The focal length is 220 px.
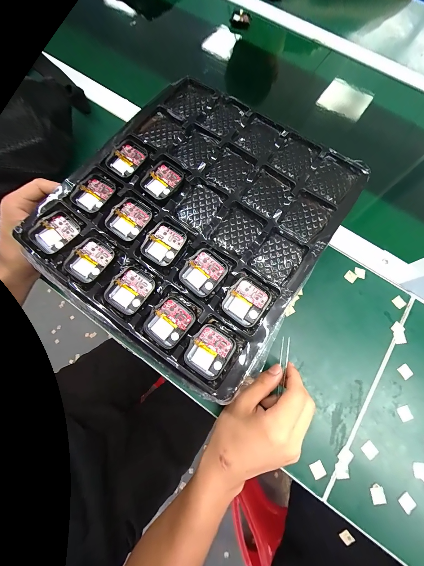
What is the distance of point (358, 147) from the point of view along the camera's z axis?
160.9 cm

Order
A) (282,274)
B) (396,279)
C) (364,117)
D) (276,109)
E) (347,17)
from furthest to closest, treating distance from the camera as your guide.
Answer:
(364,117)
(276,109)
(347,17)
(396,279)
(282,274)

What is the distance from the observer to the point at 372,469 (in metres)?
0.270

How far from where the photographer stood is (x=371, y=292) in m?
0.333

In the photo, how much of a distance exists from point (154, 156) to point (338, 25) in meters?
0.908

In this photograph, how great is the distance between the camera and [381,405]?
0.953 feet

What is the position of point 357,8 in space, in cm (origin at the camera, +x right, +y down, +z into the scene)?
(42.4, -80.0, 65.0)

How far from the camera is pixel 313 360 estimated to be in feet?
0.994

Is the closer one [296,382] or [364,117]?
[296,382]

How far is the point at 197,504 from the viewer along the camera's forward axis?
0.239m

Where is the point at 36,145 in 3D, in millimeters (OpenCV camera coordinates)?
(-245, -192, 310)

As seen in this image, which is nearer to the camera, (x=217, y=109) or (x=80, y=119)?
(x=217, y=109)

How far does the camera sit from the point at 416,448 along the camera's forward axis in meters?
0.278

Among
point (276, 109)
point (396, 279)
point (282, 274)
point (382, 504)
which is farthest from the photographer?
point (276, 109)

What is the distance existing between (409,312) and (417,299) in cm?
2.6

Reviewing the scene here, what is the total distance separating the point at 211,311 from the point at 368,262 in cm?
28.1

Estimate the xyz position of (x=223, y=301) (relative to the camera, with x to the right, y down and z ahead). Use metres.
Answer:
(0.011, 0.018, 0.213)

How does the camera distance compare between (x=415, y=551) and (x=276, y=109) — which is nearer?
(x=415, y=551)

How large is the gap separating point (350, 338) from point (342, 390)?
0.070 meters

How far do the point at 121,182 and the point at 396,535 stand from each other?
50.1 centimetres

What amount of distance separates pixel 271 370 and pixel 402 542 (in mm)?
236

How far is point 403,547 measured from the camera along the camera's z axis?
25.0cm

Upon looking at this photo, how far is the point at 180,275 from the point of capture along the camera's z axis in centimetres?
22.0
